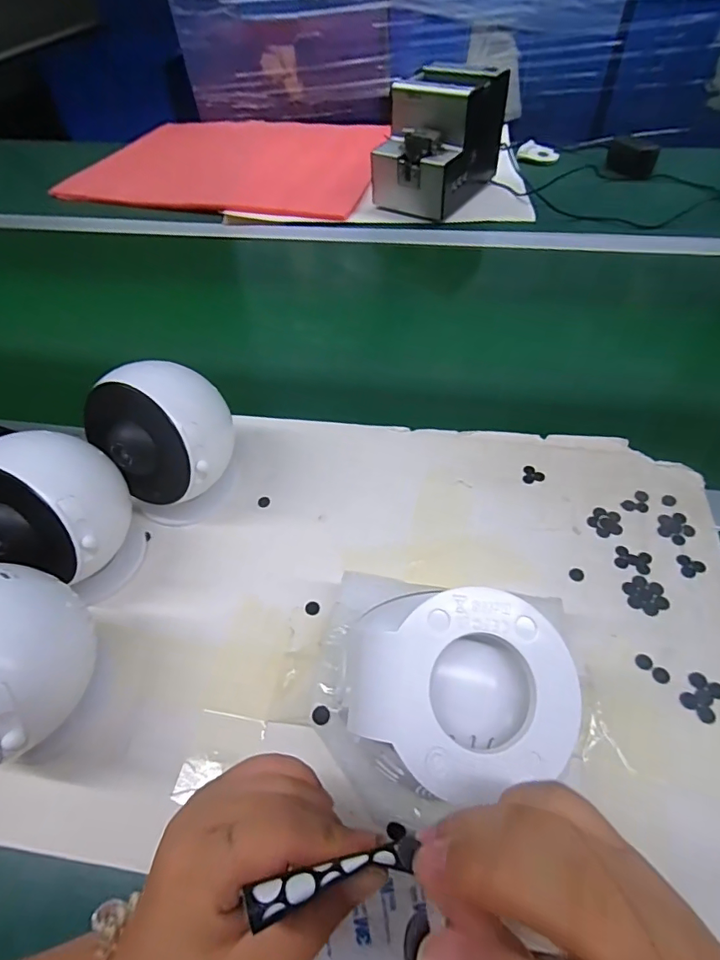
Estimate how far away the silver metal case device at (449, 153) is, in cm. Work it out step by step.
Endpoints: (439, 65), (439, 222)
Actual size: about 23.9 cm
Size in pixels = 222 - 65 = 157 px
Focal length: about 480 px
Depth = focal length * actual size / size in pixels = 480 * 23.9 / 157 = 73.1 cm
